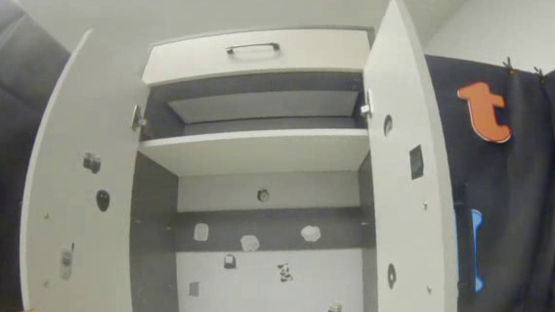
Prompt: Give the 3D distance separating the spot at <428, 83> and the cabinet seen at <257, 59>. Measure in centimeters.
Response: 42cm

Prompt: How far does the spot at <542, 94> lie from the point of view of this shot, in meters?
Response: 0.95m

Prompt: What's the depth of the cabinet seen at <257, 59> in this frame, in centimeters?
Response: 66cm

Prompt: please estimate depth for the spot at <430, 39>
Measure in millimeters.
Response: 2275mm

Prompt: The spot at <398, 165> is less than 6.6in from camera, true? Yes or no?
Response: No

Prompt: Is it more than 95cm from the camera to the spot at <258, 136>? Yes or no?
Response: No

